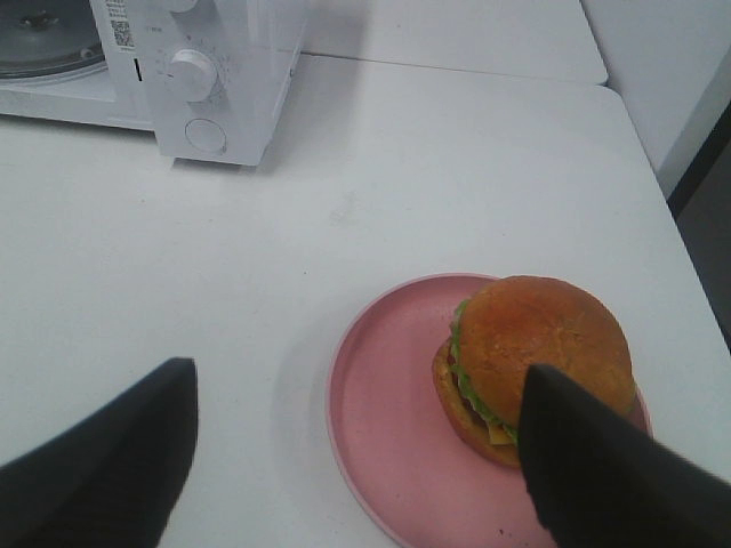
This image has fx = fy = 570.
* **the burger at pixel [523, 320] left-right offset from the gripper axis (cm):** 9.3 right
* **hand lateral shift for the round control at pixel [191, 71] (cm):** 12.7 left
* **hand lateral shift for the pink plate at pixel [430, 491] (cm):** 4.2 right
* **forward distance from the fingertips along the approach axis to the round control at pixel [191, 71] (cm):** 36.5
